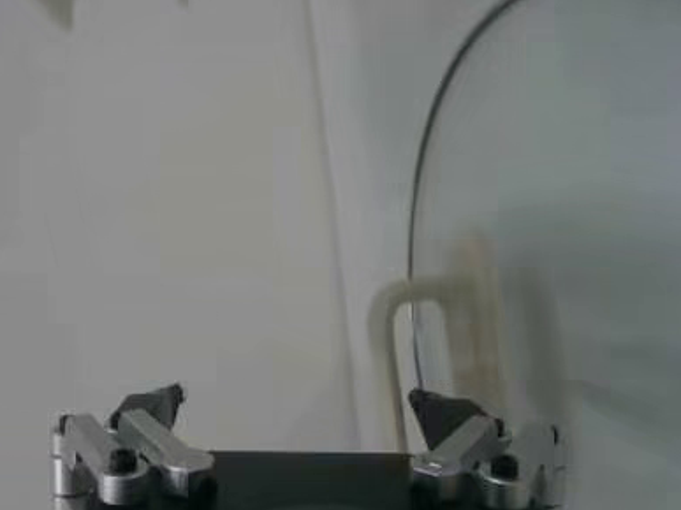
* **estimated depth of pixel x=419, y=359:** 40.7 cm
* **camera range gap pixel x=196, y=349 over pixel x=483, y=87:** 30.9 cm
* **pixel x=259, y=97 z-depth:** 57.6 cm
* **more distant of pixel x=588, y=166 / pixel x=23, y=199:** Pixel x=23, y=199
* **distance camera to pixel x=241, y=83:** 57.2 cm
* **straight-line distance pixel x=259, y=97 to pixel x=241, y=83:** 2.2 cm
* **true distance pixel x=23, y=199 to pixel x=419, y=359:** 40.6 cm
* **Distance (pixel x=483, y=87, pixel x=196, y=349):** 41.1 cm
